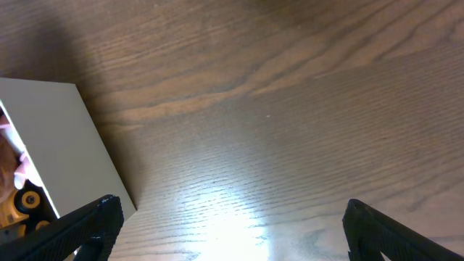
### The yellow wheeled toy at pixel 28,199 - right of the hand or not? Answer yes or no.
no

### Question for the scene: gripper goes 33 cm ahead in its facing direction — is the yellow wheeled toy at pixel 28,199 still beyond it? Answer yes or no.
no

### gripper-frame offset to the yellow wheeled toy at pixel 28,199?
left: 23.6 cm, down: 11.7 cm, forward: 14.0 cm

